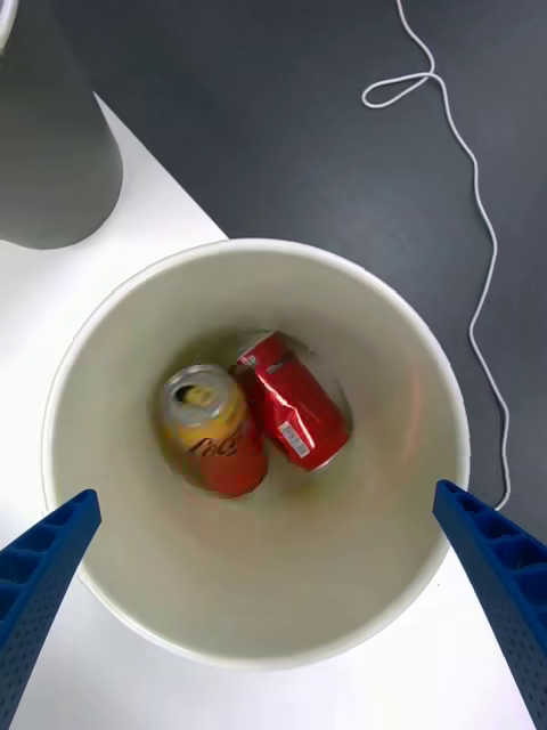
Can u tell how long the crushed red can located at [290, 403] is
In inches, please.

I'd guess 4.6 inches.

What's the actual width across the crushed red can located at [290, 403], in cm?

6.1 centimetres

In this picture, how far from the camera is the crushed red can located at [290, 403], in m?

Looks like 0.380 metres.

